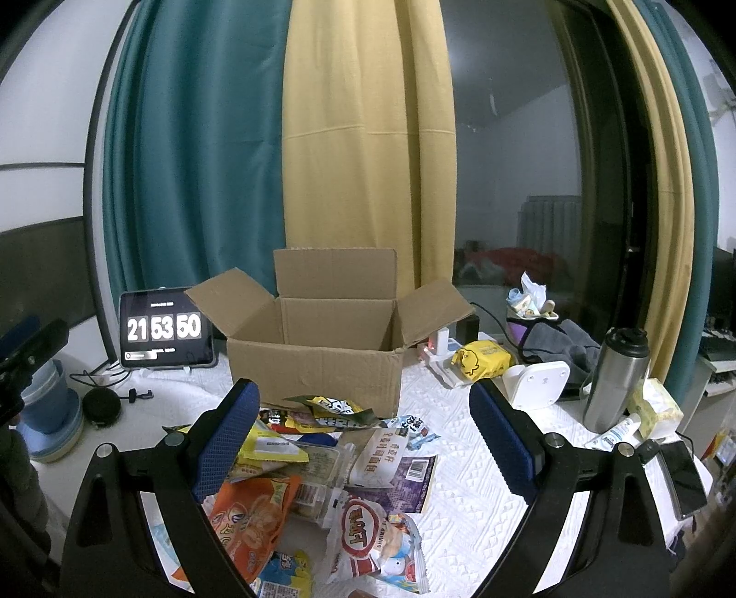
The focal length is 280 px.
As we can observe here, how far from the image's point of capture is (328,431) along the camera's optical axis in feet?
1.210

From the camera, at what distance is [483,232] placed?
83.7 centimetres

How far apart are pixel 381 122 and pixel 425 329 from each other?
0.430 meters

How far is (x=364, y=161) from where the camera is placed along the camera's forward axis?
0.490 meters

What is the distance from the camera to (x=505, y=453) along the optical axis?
7.2 centimetres

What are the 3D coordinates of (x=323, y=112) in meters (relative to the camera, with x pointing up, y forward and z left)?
(0.372, 0.465, 0.081)

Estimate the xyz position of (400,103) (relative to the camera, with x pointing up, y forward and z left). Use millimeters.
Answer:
(427, 502, -80)

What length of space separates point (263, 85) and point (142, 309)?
22.93 inches

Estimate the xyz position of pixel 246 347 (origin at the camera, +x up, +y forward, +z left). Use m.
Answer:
(-0.069, 0.393, 0.174)

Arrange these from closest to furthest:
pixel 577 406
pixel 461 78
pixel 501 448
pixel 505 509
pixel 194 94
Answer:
pixel 501 448
pixel 505 509
pixel 577 406
pixel 194 94
pixel 461 78

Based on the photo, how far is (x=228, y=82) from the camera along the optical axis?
42.9cm

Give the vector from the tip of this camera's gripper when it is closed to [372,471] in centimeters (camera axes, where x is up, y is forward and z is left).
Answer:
(-15.0, 14.0, -0.8)

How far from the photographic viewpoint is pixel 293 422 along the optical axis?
371 mm

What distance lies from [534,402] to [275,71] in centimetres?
85.3

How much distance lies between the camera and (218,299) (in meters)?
0.459

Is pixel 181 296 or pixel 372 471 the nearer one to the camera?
pixel 372 471

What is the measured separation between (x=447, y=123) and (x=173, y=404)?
730 mm

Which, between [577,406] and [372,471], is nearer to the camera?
[372,471]

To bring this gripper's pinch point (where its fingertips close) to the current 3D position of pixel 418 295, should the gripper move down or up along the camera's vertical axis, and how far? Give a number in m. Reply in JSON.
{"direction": "up", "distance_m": 0.048}

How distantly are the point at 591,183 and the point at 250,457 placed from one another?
137.1 centimetres

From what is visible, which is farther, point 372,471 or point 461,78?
point 461,78

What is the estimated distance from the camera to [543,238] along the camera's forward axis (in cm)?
97.1

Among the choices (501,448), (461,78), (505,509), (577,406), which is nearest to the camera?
(501,448)

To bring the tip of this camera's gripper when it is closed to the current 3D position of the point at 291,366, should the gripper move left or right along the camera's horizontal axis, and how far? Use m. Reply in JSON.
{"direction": "left", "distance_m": 0.105}

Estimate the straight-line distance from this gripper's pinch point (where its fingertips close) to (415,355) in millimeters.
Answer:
521

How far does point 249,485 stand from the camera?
227 mm

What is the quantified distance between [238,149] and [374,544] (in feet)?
2.285
